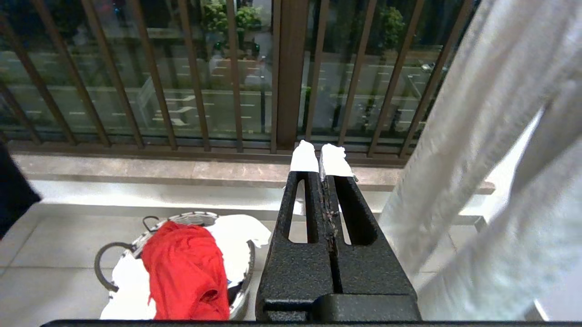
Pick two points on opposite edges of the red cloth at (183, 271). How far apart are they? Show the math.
Actual size ~ 18.2 cm
Edge pixels: (150, 274), (224, 268)
Size in pixels = sqrt((224 - 150)**2 + (274 - 268)**2) = 74 px
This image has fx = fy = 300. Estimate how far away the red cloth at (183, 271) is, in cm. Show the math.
Depth = focal length * actual size / size in pixels = 300 * 18.2 / 74 = 73.8 cm
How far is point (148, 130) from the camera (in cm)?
112.8
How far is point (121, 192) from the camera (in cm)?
120.0
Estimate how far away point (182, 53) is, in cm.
91.6
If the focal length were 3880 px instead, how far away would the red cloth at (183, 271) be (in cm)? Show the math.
Depth = focal length * actual size / size in pixels = 3880 * 18.2 / 74 = 954.3 cm
